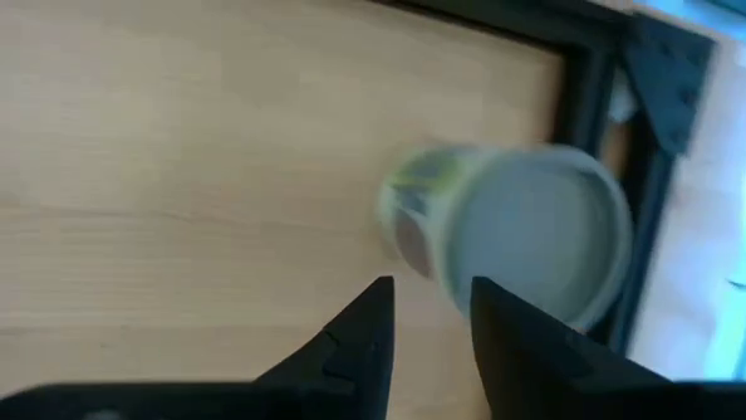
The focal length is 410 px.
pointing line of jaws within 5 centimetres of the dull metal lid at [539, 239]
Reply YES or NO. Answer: YES
